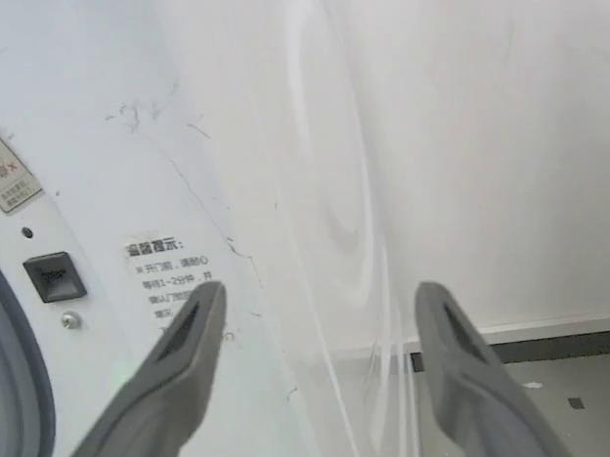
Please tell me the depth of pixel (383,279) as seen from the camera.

Approximately 0.564 m.

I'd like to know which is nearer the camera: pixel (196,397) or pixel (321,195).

Pixel (196,397).

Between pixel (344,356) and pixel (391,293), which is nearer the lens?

Pixel (344,356).

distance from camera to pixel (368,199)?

Approximately 0.548 m.

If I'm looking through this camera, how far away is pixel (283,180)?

Approximately 0.226 m.

